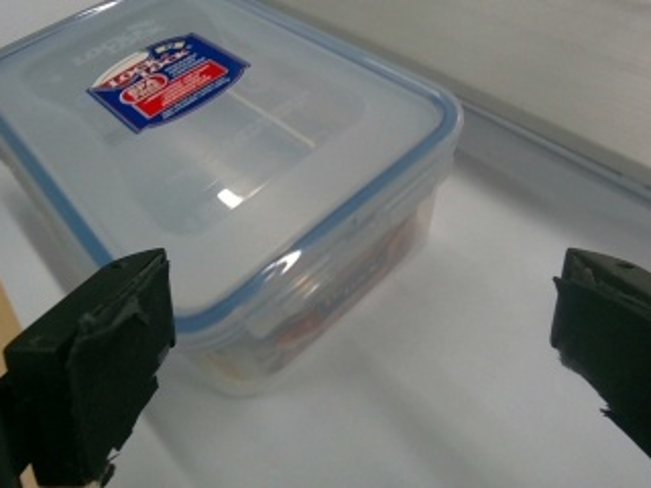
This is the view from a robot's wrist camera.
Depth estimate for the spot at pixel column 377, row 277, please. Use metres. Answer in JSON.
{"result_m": 0.191}
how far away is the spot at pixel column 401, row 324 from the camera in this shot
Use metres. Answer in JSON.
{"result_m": 0.177}
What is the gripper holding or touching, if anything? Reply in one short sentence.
The gripper doesn't appear to be holding anything, as the space between its fingers is open.
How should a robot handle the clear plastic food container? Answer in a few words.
Grip its sides firmly but gently.
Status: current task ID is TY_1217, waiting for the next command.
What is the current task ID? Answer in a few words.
The task ID is TY_1217.
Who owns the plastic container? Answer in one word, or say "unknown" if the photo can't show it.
Unknown
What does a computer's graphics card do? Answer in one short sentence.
It processes and produces the images shown on the screen.
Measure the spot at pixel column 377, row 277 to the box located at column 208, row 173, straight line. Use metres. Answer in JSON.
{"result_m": 0.084}
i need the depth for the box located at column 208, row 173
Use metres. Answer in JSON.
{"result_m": 0.148}
